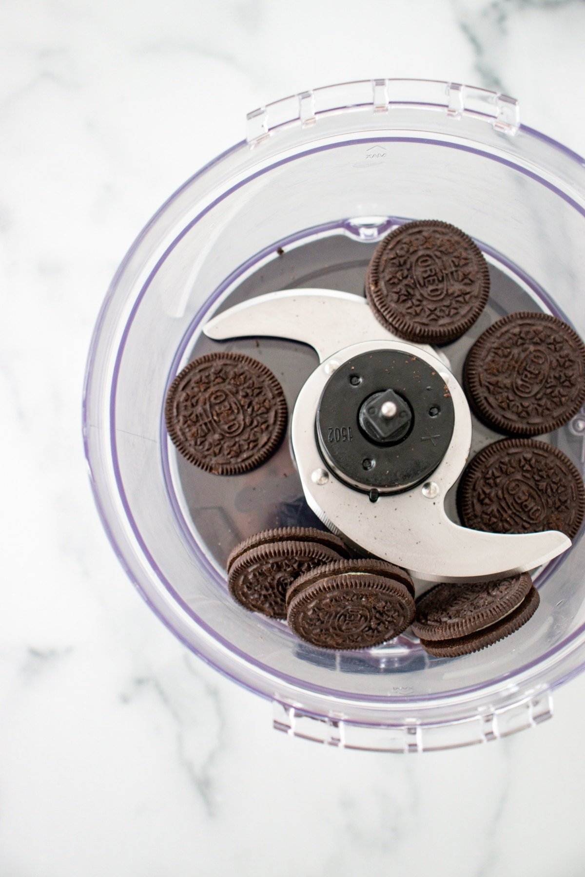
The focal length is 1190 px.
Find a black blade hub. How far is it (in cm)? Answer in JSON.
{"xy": [384, 422], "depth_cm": 40.3}
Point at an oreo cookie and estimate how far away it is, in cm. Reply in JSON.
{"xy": [351, 604], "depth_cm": 40.3}
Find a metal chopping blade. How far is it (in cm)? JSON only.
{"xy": [351, 508], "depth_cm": 42.1}
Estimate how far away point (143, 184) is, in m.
0.501
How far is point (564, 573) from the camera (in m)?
0.456
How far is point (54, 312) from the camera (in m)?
0.505
